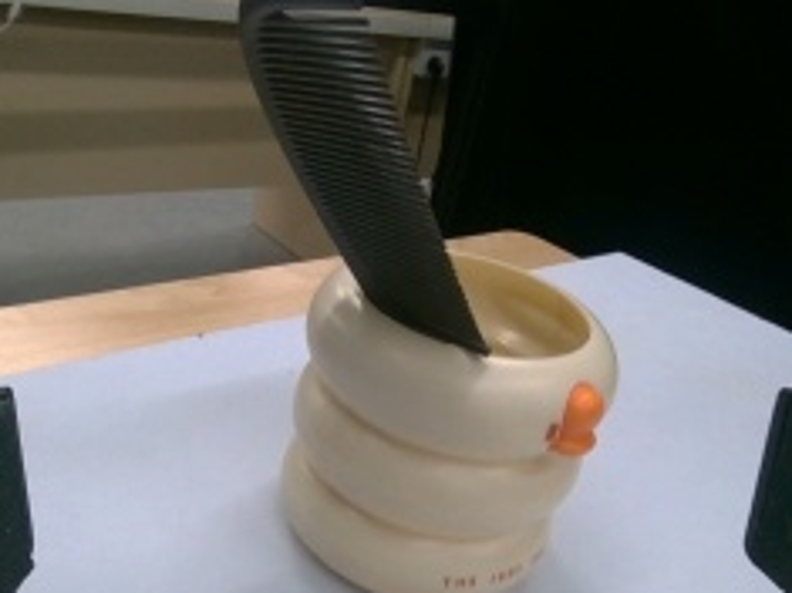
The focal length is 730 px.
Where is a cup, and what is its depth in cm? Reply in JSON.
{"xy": [443, 443], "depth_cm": 21.5}
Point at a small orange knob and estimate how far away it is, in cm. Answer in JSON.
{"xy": [571, 436], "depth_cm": 21.2}
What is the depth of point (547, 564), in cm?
28.8
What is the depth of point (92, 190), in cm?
151.1
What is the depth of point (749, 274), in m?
1.142
